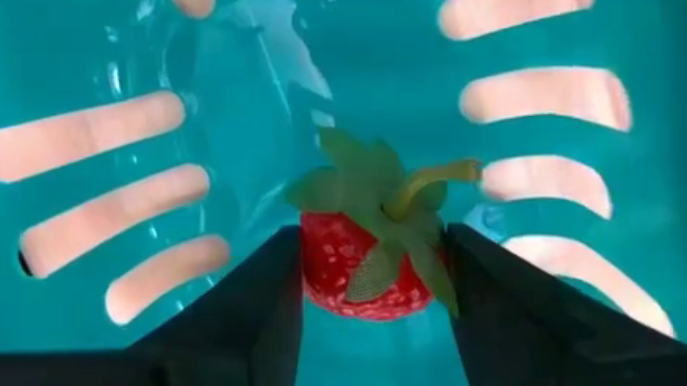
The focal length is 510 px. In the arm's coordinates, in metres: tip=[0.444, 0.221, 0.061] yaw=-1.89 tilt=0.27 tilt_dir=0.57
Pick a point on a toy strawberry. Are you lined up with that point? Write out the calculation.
Toy strawberry: at (373, 252)
Where the gripper would land: (380, 246)
Error right in the image ≈ -0.001 m
Error up in the image ≈ 0.002 m
Image right, in the arm's axes = (cos(yaw), sin(yaw)) = (cos(-1.89), sin(-1.89)) = (-0.314, -0.949)
Image up, in the arm's axes = (-sin(yaw), cos(yaw)) = (0.949, -0.314)
Move = error right × image right + error up × image up = -0.001 × (-0.314, -0.949) + 0.002 × (0.949, -0.314) = (0.002, 0.000) m
Target = tip + move = (0.444, 0.221) + (0.002, 0.000) = (0.446, 0.221) m
Distance to move = √(0.002² + 0.000²) = 0.002 m
Lined up (within 0.02 m)? 0.002 < 0.02, so yes
